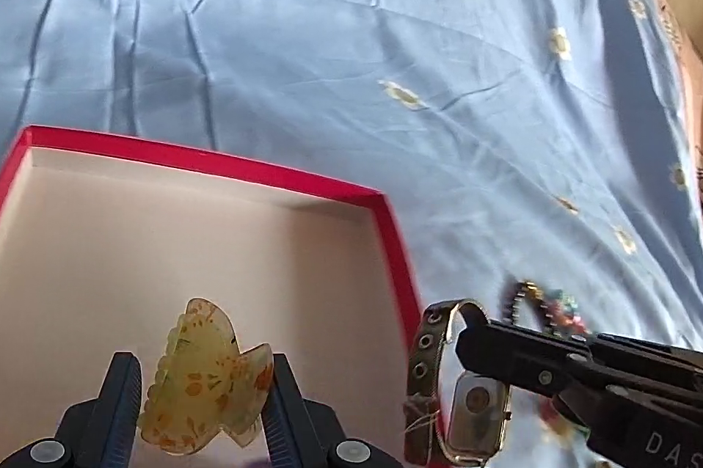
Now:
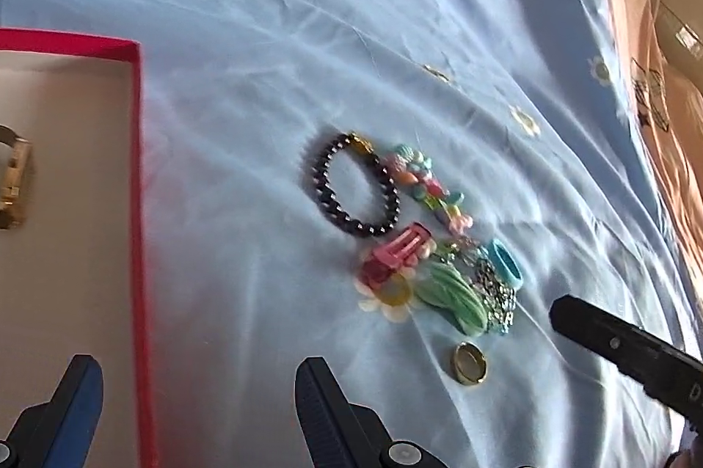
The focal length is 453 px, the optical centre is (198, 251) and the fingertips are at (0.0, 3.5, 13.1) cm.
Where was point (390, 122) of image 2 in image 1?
[549, 266]
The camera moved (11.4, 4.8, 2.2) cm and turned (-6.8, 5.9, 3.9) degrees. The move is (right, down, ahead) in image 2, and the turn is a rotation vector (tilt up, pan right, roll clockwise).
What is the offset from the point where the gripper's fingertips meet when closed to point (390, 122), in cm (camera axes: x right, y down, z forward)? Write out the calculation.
Match in image 1: (549, 266)
Lens distortion: too large to triangulate
Depth by eye ≈ 28.5 cm
Right of the camera ≈ 13.3 cm
Down from the camera ≈ -9.0 cm
From the fingertips = (right, down, depth) − fingertips = (13.3, -9.0, 28.5) − (0.0, 3.5, 13.1) = (13.3, -12.5, 15.4) cm
Between the fingers? no
